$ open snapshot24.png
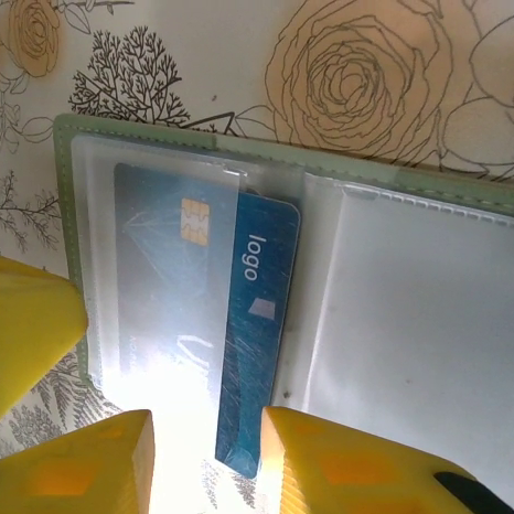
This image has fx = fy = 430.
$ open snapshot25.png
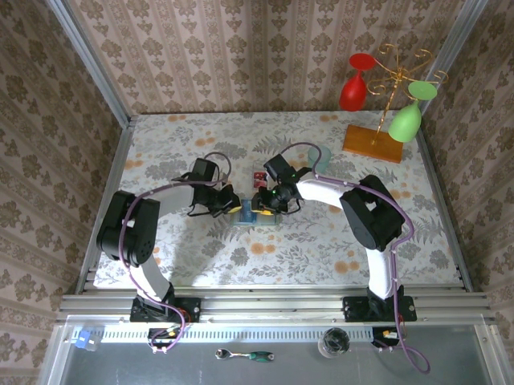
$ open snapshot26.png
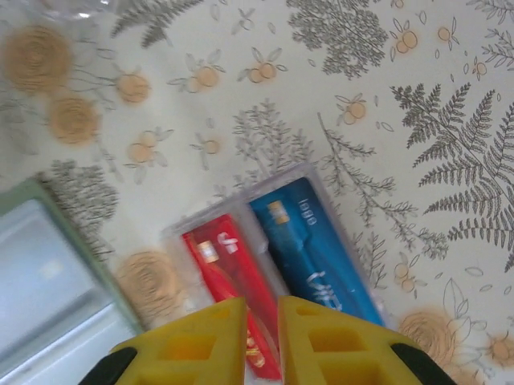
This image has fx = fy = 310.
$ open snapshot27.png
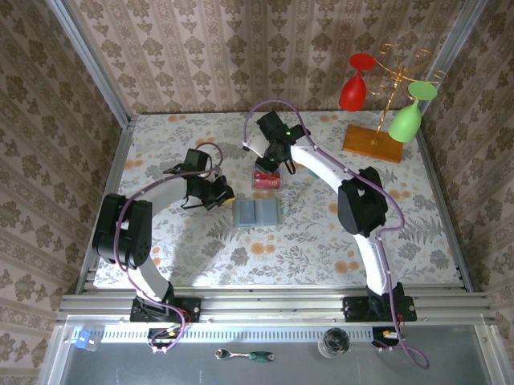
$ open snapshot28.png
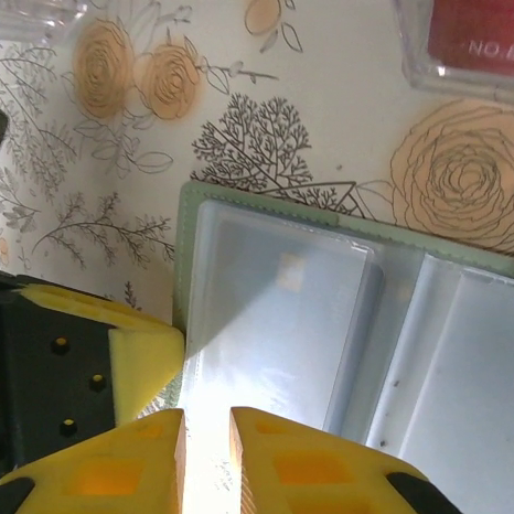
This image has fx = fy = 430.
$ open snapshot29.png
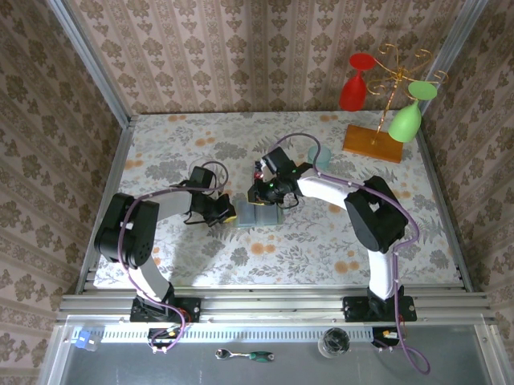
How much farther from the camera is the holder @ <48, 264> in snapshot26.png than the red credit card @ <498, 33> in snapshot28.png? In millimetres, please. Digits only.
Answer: 86
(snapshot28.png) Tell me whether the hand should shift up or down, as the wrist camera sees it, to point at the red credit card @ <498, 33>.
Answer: up
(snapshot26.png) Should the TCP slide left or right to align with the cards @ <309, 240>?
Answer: right
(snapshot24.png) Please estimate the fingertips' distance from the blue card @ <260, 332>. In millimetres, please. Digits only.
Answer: 31
